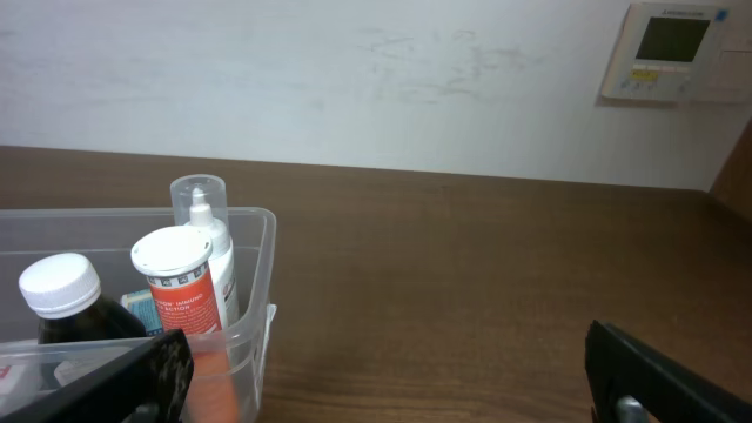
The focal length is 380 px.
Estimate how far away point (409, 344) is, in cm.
31.3
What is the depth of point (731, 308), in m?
0.38
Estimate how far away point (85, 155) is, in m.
0.60
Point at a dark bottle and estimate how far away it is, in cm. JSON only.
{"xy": [82, 316], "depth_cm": 19.7}
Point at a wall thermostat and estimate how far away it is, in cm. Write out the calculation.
Position in the image: (666, 51)
Edges: (614, 49), (717, 55)
Apparent span = √((717 − 614)² + (55 − 49)²) = 103 px
Physical span ≈ 13.7 cm
Distance = focal length × physical span ÷ apparent span = 380 × 13.7 ÷ 103 = 50.5 cm
